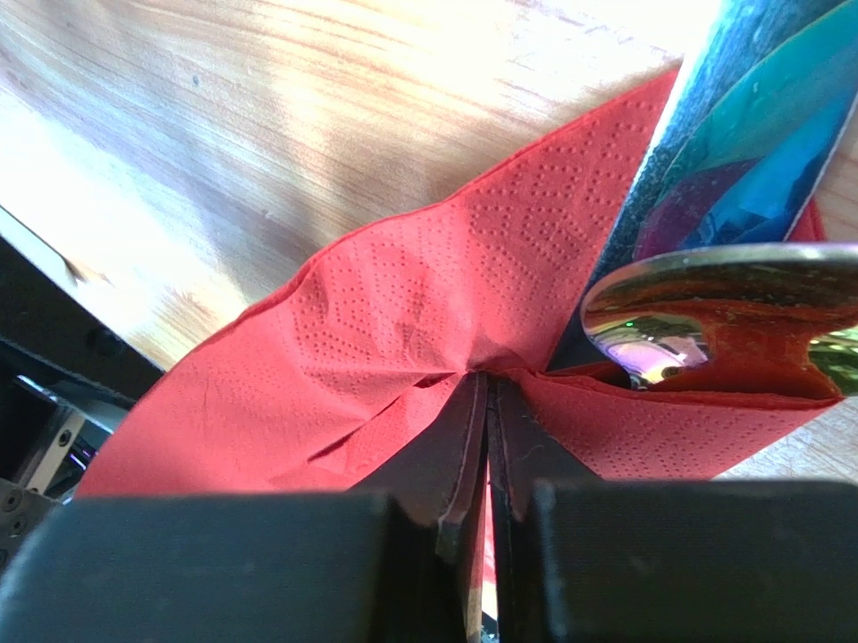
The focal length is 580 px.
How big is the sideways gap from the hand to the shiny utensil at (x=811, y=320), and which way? right by 4.6 cm
